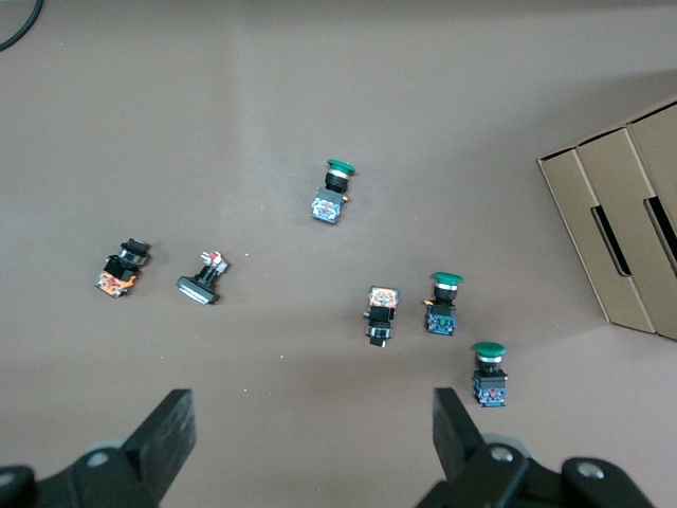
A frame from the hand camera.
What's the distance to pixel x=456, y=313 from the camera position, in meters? 0.545 meters
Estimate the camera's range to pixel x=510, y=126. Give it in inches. 21.2 inches
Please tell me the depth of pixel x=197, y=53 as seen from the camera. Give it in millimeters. 540 millimeters
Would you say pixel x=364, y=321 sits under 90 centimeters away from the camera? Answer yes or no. Yes
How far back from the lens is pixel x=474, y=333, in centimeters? 54.6 centimeters
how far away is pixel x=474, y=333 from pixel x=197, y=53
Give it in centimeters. 52.5 centimeters
